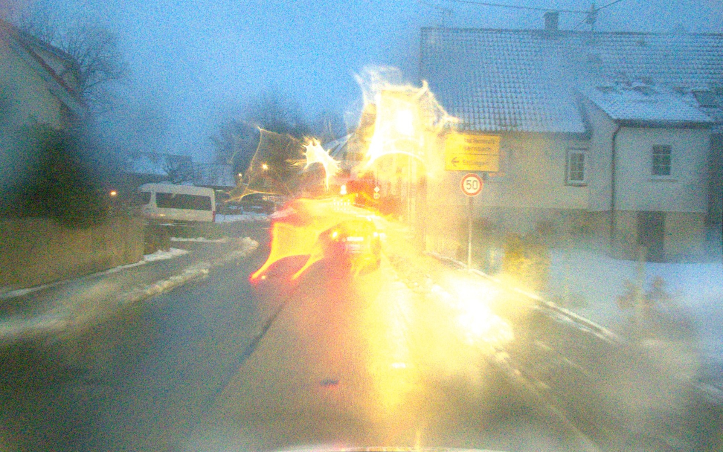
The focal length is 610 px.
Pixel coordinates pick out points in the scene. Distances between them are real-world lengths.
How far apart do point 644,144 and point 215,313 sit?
55.8 ft

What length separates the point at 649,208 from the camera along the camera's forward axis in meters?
21.1

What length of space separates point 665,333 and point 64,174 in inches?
424

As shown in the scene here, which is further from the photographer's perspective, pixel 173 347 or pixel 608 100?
pixel 608 100

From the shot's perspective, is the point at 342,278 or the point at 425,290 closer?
the point at 425,290

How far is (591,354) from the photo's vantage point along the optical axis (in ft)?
21.8

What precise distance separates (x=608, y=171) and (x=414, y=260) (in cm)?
819

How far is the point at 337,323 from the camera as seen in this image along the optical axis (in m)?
8.86

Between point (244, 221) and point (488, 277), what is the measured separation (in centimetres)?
4386

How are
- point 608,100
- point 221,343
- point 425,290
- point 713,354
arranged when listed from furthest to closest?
point 608,100 > point 425,290 > point 221,343 > point 713,354

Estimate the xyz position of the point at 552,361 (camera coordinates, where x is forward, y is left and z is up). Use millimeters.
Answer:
(6517, -1988, -1422)

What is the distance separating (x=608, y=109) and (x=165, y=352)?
19.9 meters

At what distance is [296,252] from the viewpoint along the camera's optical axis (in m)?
18.6

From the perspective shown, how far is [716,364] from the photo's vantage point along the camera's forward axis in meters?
6.28

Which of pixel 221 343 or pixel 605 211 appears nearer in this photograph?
pixel 221 343

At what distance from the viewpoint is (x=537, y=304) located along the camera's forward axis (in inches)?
405

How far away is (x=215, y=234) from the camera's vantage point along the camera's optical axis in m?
28.0

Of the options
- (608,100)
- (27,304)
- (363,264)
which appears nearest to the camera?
(27,304)

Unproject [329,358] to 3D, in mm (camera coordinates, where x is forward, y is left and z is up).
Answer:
(7180, 446, -1534)

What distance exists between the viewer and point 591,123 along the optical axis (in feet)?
78.5

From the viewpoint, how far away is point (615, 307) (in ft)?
25.6

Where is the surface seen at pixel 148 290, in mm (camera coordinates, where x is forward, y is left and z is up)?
(12093, 4343, -1291)

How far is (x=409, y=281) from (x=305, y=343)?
24.4 ft
